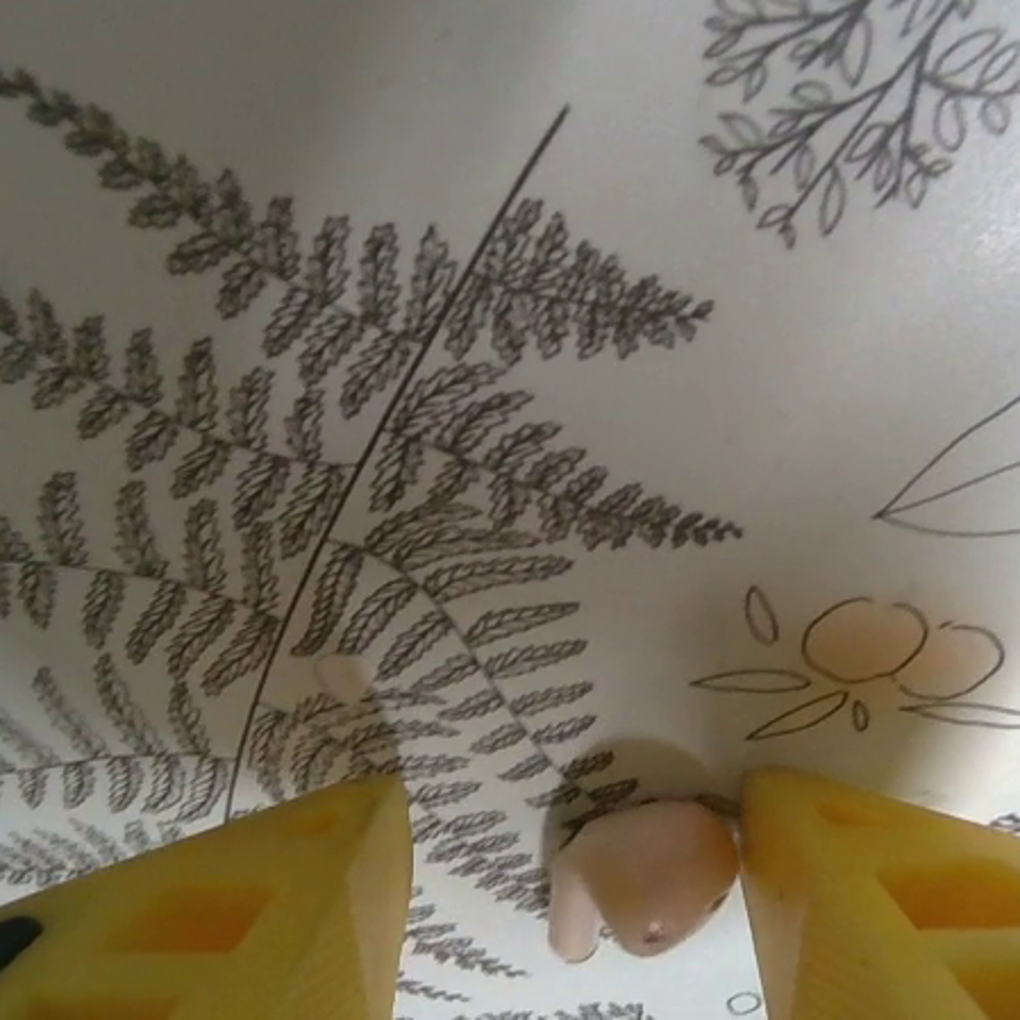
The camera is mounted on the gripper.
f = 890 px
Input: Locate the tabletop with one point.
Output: [855, 271]
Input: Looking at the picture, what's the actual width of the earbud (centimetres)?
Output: 1.4 centimetres
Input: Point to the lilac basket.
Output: I can't see the lilac basket here.
